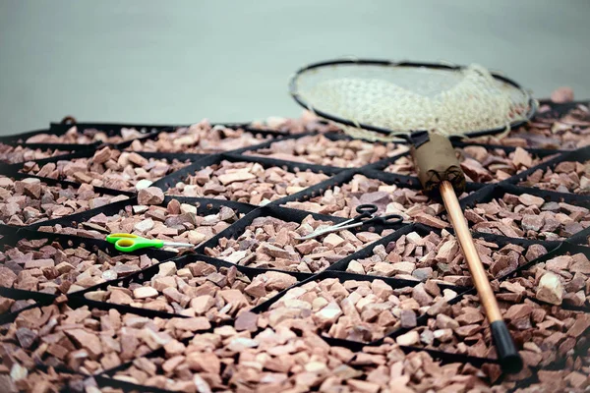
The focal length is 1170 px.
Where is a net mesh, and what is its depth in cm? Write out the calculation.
Location: (412, 99)
Opposite edges: (296, 91), (528, 105)
Size in pixels = √((528 - 296)² + (105 - 91)²) = 232 px
Real size ≈ 45.9 cm
Depth = focal length × real size / size in pixels = 1170 × 45.9 / 232 = 231.5 cm
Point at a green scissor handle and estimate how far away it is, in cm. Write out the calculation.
Location: (132, 242)
Opposite edges: (106, 240), (163, 245)
Size in pixels = √((163 - 106)² + (245 - 240)²) = 57 px
Real size ≈ 8.5 cm
Depth = focal length × real size / size in pixels = 1170 × 8.5 / 57 = 174.5 cm
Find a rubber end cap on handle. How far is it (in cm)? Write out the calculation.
Location: (505, 348)
Opposite edges: (496, 321), (514, 373)
Size in pixels = √((514 - 496)² + (373 - 321)²) = 55 px
Real size ≈ 7.0 cm
Depth = focal length × real size / size in pixels = 1170 × 7.0 / 55 = 148.9 cm
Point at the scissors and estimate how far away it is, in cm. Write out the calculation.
Location: (359, 221)
Opposite edges: (297, 238), (398, 214)
Size in pixels = √((398 - 297)² + (238 - 214)²) = 104 px
Real size ≈ 16.3 cm
Depth = focal length × real size / size in pixels = 1170 × 16.3 / 104 = 183.4 cm
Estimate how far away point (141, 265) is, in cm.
171.4
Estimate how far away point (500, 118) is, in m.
2.24
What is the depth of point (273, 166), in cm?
210.1
